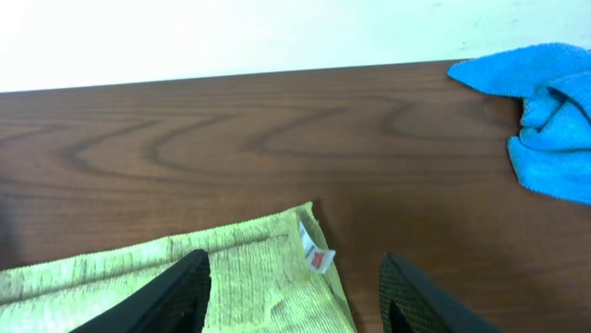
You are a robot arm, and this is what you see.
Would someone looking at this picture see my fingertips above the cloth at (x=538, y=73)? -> No.
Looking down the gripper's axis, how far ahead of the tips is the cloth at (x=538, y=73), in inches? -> Approximately 8.7 inches.
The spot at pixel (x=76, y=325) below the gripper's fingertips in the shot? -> Yes.
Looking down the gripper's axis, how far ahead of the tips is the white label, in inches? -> Approximately 3.8 inches.
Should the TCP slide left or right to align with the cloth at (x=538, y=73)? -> The cloth at (x=538, y=73)? right.
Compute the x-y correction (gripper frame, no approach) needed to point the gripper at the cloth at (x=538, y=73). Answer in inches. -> Shift 9.1 inches to the right and 1.3 inches up.
